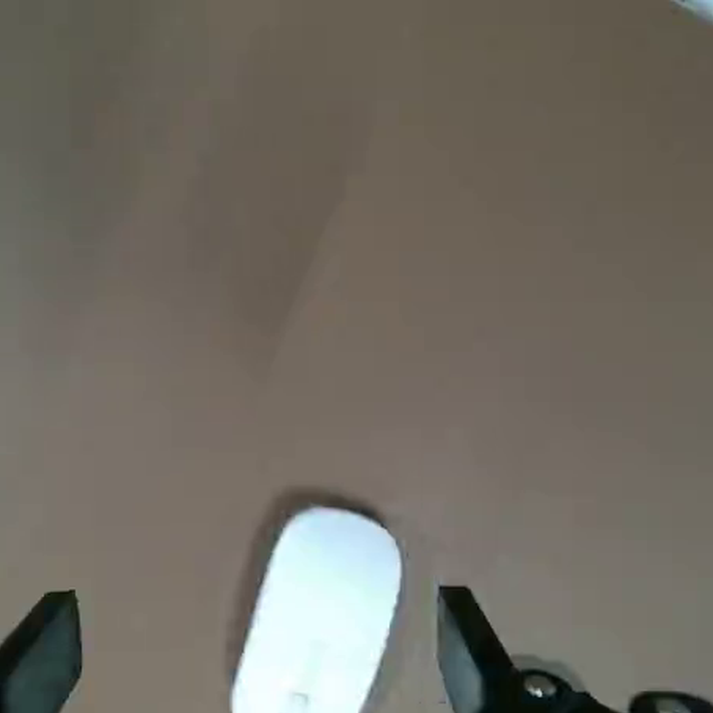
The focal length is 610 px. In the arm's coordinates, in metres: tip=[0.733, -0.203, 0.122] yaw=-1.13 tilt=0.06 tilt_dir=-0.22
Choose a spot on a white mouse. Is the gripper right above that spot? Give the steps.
White mouse: at (329, 595)
Going straight down, the gripper lands at: (269, 484)
Gap right in the picture: about 0.025 m
Gap up in the picture: about -0.046 m
Picture right, in the arm's axes = (cos(yaw), sin(yaw)) = (cos(-1.13), sin(-1.13)) = (0.427, -0.904)
Picture up, in the arm's axes = (-sin(yaw), cos(yaw)) = (0.904, 0.427)
Move = gap right * picture right + gap up * picture up = 0.025 * (0.427, -0.904) + (-0.046) * (0.904, 0.427) = (-0.031, -0.042) m
Target = tip + move = (0.733, -0.203) + (-0.031, -0.042) = (0.702, -0.245) m
Distance to move = sqrt((-0.031)^2 + (-0.042)^2) = 0.052 m
Lined up (within 0.02 m)? 0.052 >= 0.02, so no
